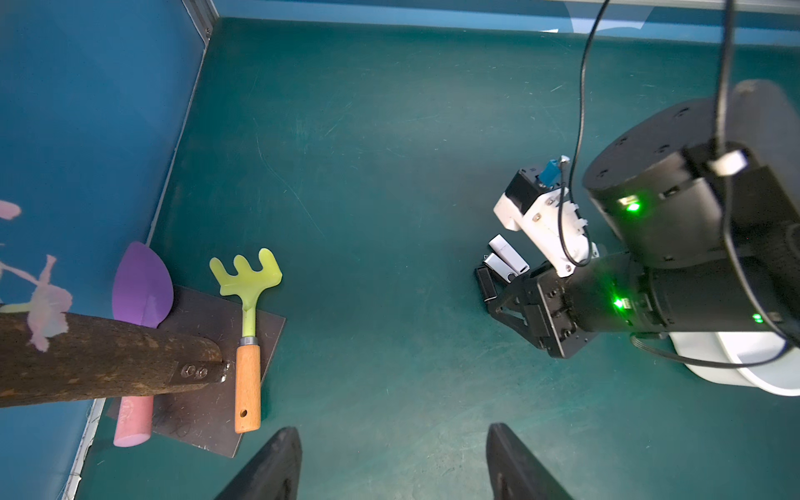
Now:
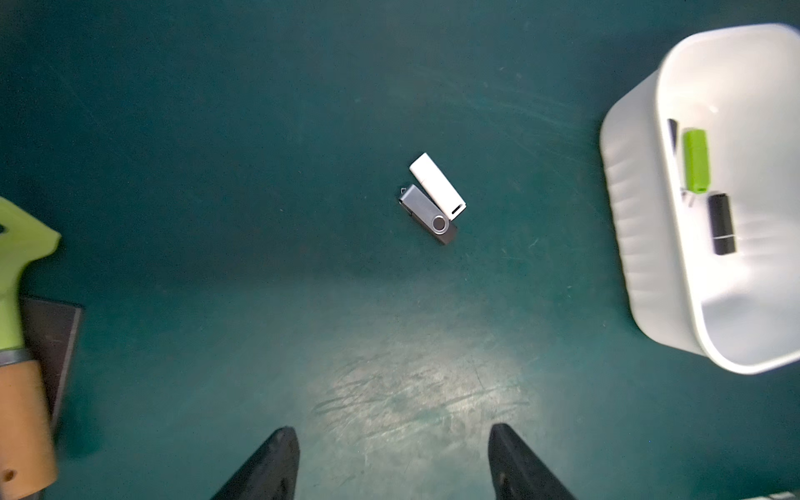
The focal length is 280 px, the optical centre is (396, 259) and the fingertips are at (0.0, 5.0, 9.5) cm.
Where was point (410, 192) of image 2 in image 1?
[491, 257]
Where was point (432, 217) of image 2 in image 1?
[507, 273]
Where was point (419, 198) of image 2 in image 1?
[497, 261]
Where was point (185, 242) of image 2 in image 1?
[348, 283]
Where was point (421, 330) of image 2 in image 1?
[503, 354]
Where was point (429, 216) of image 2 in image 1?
[505, 273]
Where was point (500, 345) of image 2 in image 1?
[565, 371]
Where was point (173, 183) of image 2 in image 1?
[345, 248]
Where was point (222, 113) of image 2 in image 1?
[375, 211]
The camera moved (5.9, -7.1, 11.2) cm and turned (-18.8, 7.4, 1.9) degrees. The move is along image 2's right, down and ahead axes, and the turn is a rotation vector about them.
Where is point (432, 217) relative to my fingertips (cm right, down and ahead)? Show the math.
Same point in image 1: (507, 273)
Lens distortion: small, but non-square pixels can throw off triangulation
Depth by eye: about 23.6 cm
Right of the camera: about 3.0 cm
Down from the camera: about -3.3 cm
Offset = (right, down, depth) - fingertips = (3.0, -3.3, 23.6) - (0.0, 5.0, 9.5) = (3.0, -8.3, 14.1) cm
Would closing now pinch that exact spot? no
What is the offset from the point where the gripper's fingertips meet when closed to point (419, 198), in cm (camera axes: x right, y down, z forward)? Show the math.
Same point in image 1: (497, 261)
Lens distortion: small
Corrected for the turn = (497, 261) rotated by (18.8, -7.4, -1.9) degrees = (460, 165)
Parallax in x = 460 - 419 = 41 px
Pixels from centre = 460 - 396 = 64 px
Depth = (focal length * move right - pixels from centre * move ahead) / parallax = (280 * 5.9 - 64 * 11.2) / 41 = (1652 - 716.8) / 41 = 935.2 / 41 = 22.8 cm
Right of the camera: about 1.8 cm
Down from the camera: about -4.7 cm
Offset = (right, down, depth) - fingertips = (1.8, -4.7, 22.8) - (0.0, 5.0, 9.5) = (1.8, -9.7, 13.3) cm
Would closing now pinch that exact spot? no
